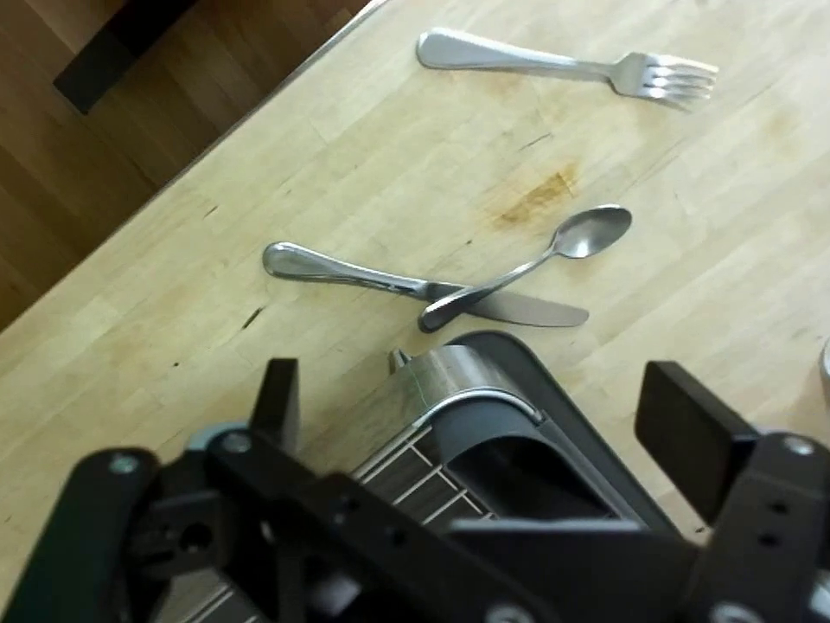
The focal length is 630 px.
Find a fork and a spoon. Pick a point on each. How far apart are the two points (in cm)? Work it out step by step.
Fork: pixel (655, 76), depth: about 42.3 cm
Spoon: pixel (597, 226), depth: about 45.8 cm
Gap across the image: about 9.8 cm
Depth gap = 45.8 - 42.3 = 3.5 cm
Straight-line distance = sqrt(gap across the image^2 + depth gap^2) = sqrt(9.8^2 + 3.5^2) = 10.4 cm
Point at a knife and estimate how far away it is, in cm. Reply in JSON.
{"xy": [294, 262], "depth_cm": 44.2}
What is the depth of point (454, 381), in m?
0.377
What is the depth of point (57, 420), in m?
0.473
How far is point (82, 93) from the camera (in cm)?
116.8
